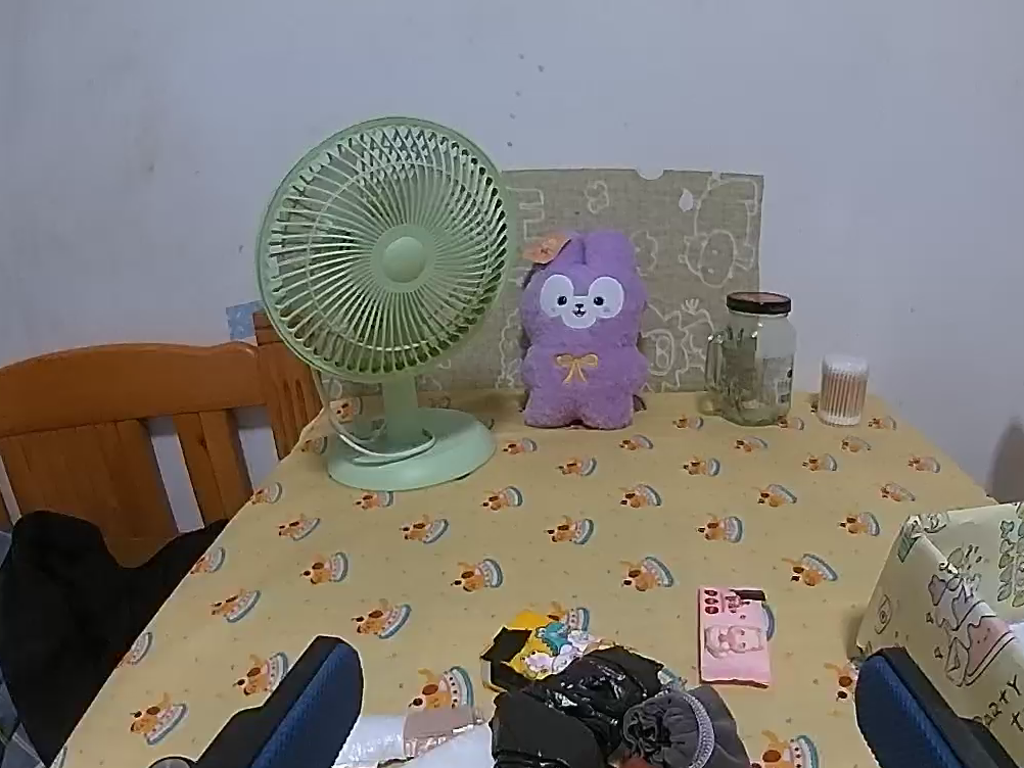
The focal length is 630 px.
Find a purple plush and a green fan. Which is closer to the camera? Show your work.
Purple plush: at (584, 303), depth ~ 66.0 cm
Green fan: at (384, 243), depth ~ 42.9 cm
Compare the depths: 42.9 < 66.0
Closer to the camera: green fan
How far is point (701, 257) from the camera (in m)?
0.73
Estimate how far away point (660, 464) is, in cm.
60.3
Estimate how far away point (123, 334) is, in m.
0.69
